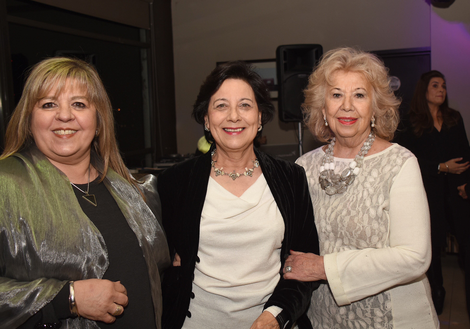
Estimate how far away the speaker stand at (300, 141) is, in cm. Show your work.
Opposite edges: (299, 121), (300, 156)
Actual size ≈ 37.4 cm
Apparent size = √((300 − 299)² + (156 − 121)²) = 35 px
Focal length ≈ 370 px
Depth = focal length × actual size / apparent size = 370 × 37.4 / 35 = 395.4 cm
